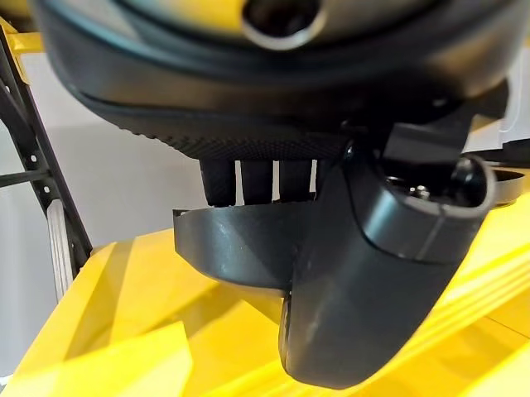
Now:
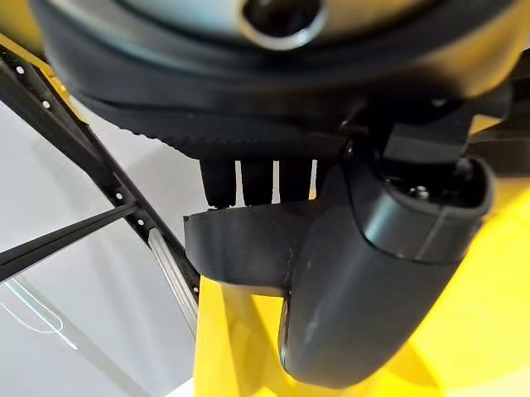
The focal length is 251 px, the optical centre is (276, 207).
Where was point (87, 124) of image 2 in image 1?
[27, 85]
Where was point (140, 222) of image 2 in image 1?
[46, 189]
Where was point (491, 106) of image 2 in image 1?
on the gripper
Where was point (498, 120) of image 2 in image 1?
on the gripper
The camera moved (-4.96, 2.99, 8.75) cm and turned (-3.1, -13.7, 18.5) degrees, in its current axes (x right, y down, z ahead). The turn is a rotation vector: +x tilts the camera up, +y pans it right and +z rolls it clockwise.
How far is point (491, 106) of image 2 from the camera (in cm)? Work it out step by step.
In image 1: it moves with the camera, so can't triangulate
Estimated depth ≈ 5.4 cm
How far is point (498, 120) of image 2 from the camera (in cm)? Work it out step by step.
In image 1: it moves with the camera, so can't triangulate
Estimated depth ≈ 5.7 cm
